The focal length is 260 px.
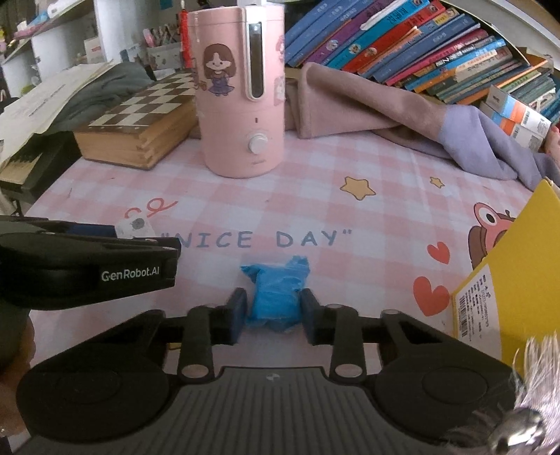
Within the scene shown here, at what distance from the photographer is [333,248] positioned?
200 millimetres

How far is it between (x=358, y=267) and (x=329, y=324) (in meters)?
0.106

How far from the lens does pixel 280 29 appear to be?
0.164 meters

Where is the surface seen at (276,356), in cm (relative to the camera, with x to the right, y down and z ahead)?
(0.3, 7.5, 14.6)

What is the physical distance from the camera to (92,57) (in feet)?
1.555

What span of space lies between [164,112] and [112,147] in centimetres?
7.7

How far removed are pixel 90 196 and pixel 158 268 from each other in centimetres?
21.2

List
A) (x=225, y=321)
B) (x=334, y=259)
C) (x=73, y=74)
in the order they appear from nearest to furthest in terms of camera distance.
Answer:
(x=225, y=321) → (x=334, y=259) → (x=73, y=74)

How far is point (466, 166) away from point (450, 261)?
0.181 metres

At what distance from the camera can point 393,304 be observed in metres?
0.166

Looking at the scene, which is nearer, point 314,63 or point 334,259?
point 334,259

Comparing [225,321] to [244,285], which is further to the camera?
[244,285]

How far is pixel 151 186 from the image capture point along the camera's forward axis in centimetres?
25.2

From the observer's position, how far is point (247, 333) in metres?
0.156

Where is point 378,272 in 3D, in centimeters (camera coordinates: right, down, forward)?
(8.1, 2.9, 18.4)

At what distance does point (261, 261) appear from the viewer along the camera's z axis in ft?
0.629

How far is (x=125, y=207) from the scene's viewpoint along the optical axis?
232 mm

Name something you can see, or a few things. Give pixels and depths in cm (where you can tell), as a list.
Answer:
- blue wad (276, 294): 13.7 cm
- yellow container (517, 273)
